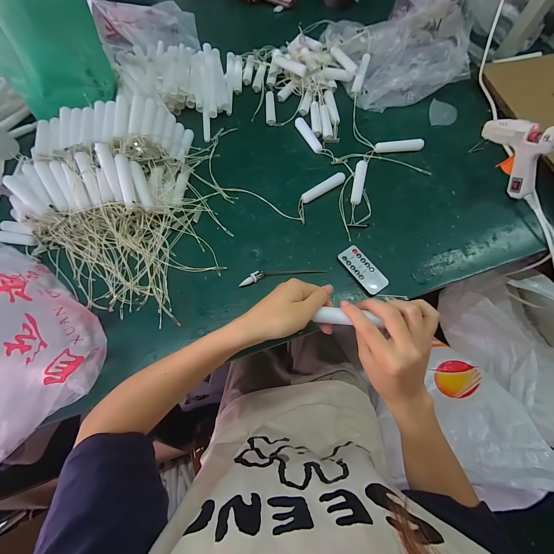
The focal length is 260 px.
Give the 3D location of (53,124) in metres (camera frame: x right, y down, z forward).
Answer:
(-0.405, -0.276, 0.459)

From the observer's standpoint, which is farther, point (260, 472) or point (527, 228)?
point (527, 228)

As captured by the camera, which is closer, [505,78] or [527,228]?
[527,228]

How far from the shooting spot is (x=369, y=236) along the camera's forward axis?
436 millimetres

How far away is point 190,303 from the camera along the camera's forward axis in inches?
15.91

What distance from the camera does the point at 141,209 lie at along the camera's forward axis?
16.62 inches

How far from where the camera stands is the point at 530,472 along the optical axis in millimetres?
398

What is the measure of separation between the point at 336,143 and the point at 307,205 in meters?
0.167

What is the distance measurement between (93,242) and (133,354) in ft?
0.651

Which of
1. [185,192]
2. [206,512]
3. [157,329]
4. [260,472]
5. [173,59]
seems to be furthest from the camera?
[173,59]

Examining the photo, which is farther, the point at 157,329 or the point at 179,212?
the point at 179,212

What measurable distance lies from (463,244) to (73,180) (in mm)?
647

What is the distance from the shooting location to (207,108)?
51.8 cm

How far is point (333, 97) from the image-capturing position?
552mm

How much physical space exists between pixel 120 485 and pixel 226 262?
0.290 metres

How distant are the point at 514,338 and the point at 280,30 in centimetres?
99.1

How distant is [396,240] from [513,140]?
259 mm

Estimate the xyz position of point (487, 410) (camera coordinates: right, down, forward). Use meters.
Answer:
(0.396, 0.252, 0.485)

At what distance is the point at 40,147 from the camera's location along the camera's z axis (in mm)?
446

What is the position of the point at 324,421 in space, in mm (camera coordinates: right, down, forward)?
(91, 281, 500)

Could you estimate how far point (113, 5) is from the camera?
0.562m

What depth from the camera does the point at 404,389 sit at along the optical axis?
266 mm

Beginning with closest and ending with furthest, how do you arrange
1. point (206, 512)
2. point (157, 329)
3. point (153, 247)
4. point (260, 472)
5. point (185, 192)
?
1. point (206, 512)
2. point (260, 472)
3. point (157, 329)
4. point (153, 247)
5. point (185, 192)
